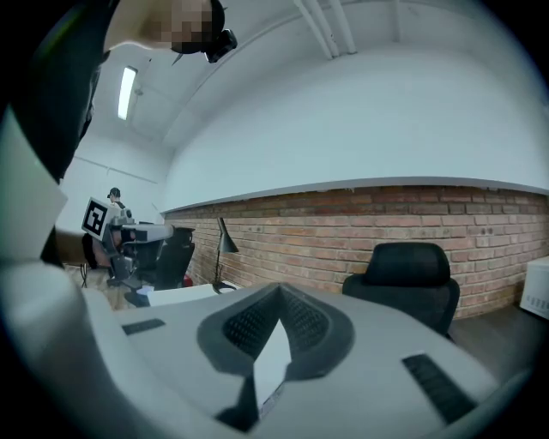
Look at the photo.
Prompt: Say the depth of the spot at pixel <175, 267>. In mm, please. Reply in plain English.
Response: Maybe 896 millimetres.

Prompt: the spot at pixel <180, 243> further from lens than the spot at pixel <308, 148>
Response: Yes.

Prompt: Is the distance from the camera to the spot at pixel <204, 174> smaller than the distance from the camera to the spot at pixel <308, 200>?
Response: No.

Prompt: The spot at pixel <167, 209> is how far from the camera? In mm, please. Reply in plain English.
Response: I'd estimate 2070 millimetres.

